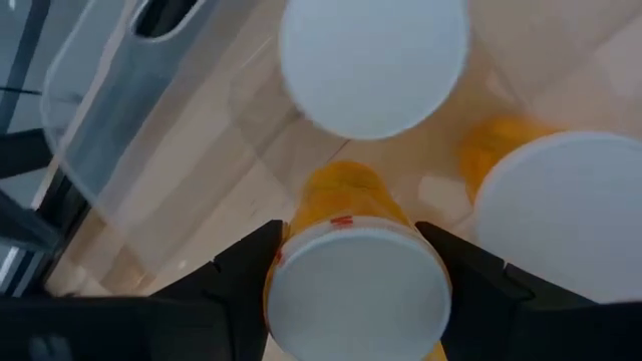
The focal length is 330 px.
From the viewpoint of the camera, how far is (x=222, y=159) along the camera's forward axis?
0.172m

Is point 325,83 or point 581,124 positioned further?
point 581,124

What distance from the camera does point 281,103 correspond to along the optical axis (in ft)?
0.498

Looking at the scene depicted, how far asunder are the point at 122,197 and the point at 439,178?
0.187 meters

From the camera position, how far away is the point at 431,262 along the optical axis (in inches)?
2.67

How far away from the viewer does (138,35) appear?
0.158 meters

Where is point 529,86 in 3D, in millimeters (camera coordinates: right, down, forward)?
(77, -37, 121)

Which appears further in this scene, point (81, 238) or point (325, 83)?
point (81, 238)

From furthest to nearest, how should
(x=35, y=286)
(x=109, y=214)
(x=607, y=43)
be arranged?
1. (x=35, y=286)
2. (x=109, y=214)
3. (x=607, y=43)

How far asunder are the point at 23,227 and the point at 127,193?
68mm

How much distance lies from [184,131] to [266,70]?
59 millimetres

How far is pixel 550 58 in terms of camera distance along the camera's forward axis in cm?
11.6

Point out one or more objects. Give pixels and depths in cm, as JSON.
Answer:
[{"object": "white cap", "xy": [357, 294], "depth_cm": 7.0}]

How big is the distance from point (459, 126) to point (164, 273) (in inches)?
7.91

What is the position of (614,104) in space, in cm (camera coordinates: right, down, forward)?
(10.5, -2.9, 11.6)

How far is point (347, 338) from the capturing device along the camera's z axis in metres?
0.072

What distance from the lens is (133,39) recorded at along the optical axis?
160 mm

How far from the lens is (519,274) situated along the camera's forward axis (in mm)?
70
